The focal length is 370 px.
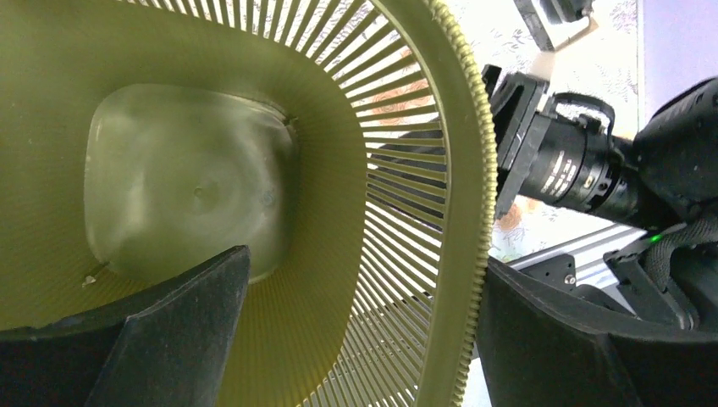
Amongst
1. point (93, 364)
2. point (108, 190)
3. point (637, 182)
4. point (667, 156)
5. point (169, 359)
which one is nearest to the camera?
point (93, 364)

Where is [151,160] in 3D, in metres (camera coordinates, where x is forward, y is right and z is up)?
(0.282, -0.163, 0.037)

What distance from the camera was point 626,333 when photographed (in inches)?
2.50

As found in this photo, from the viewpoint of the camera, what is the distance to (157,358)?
0.083 metres

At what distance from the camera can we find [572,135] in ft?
0.718

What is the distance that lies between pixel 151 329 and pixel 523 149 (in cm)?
19.9

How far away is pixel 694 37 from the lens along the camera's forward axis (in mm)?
510

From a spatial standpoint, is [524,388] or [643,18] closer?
[524,388]

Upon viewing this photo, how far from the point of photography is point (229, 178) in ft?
0.960

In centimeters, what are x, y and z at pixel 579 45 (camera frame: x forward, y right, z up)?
(22.0, 13.4, 9.9)

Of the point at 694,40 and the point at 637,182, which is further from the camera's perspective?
the point at 694,40

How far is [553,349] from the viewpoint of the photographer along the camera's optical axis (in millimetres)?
79

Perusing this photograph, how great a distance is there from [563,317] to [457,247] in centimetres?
4.3

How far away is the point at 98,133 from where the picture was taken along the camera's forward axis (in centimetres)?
26.8

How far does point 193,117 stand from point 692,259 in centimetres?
35.2

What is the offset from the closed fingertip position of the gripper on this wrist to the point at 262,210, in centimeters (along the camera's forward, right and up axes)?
(15.3, -8.0, 1.6)

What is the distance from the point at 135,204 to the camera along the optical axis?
0.921 feet

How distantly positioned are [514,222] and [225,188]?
0.371 m

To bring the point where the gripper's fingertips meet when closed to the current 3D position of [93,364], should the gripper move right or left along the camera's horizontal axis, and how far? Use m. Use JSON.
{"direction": "left", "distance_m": 0.044}

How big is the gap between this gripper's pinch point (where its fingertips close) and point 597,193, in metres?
0.175

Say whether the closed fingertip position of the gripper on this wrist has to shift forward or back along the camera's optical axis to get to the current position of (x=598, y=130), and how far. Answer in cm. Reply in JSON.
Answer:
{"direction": "forward", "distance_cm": 7.4}

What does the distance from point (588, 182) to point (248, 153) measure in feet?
0.803

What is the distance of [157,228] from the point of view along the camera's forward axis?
11.21 inches

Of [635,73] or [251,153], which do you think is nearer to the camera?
[251,153]

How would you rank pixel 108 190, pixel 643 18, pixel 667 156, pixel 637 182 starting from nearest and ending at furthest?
pixel 667 156
pixel 637 182
pixel 108 190
pixel 643 18

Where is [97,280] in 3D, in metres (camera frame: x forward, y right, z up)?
(0.268, -0.196, -0.054)

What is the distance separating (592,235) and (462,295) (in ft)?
1.685
